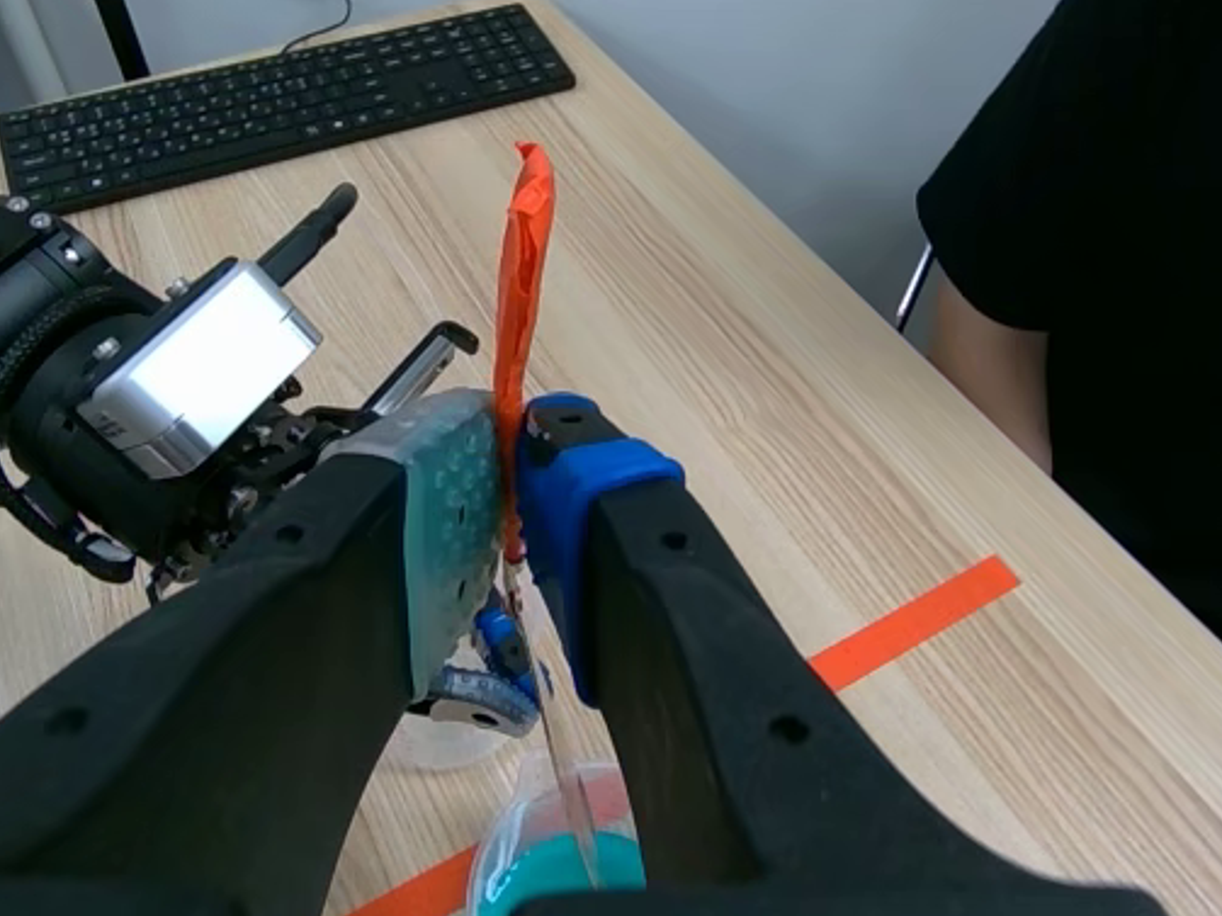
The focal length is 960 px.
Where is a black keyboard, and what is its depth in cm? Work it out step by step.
Position in the image: (154, 134)
Edge pixels: (8, 169), (550, 46)
Size in pixels = √((550 − 8)² + (169 − 46)²) = 556 px
Physical size ≈ 41.6 cm
Distance = focal length × physical size / size in pixels = 960 × 41.6 / 556 = 71.8 cm
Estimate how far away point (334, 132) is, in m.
0.706
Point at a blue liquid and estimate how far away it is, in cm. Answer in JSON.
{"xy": [547, 868], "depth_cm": 36.5}
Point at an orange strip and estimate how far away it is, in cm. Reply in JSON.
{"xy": [423, 900], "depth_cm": 38.8}
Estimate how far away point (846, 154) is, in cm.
91.6
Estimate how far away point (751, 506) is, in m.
0.518
